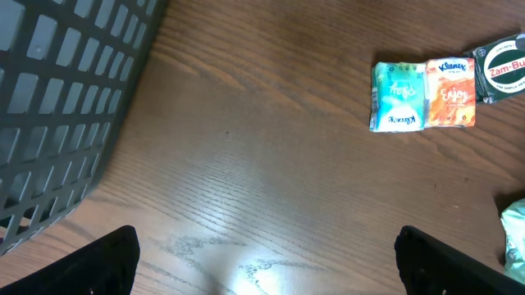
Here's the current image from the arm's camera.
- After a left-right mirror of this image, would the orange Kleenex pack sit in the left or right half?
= left
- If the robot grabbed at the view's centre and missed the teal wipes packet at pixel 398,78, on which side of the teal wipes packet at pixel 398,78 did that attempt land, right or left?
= left
